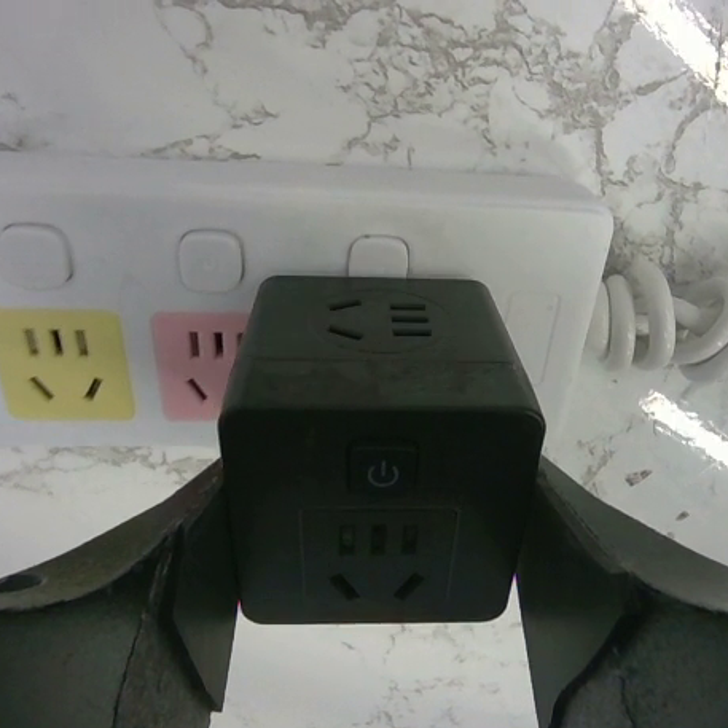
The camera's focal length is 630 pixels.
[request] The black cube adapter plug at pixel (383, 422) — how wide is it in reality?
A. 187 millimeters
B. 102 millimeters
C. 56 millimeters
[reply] C
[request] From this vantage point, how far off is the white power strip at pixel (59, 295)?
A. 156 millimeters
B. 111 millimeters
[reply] A
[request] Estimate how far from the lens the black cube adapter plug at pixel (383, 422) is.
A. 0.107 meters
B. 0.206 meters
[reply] A
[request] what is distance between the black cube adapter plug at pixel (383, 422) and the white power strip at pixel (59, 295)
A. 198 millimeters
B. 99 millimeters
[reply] B
